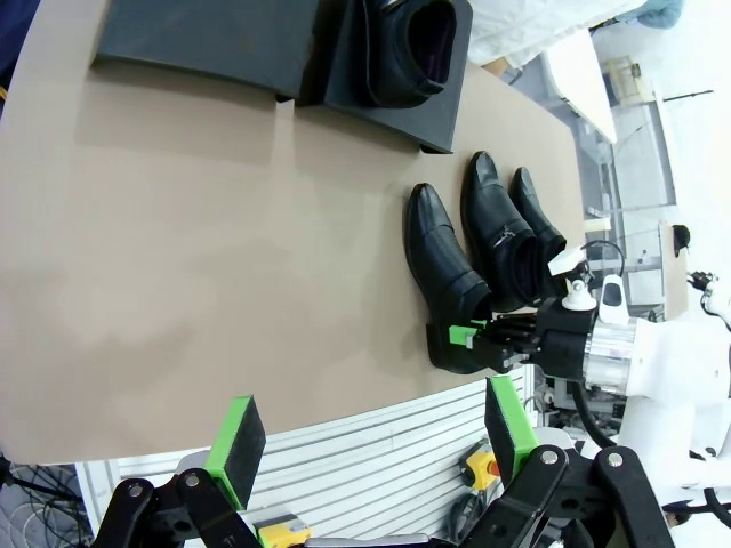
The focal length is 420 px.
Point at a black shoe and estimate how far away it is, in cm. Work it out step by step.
Position in the image: (455, 293)
Edge pixels: (427, 184), (471, 373)
Apparent size = √((471 − 427)² + (373 − 184)²) = 194 px
Real size ≈ 26.9 cm
Depth = focal length × real size / apparent size = 420 × 26.9 / 194 = 58.2 cm
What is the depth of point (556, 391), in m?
2.650
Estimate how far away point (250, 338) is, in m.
0.425
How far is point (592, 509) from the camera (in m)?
0.087
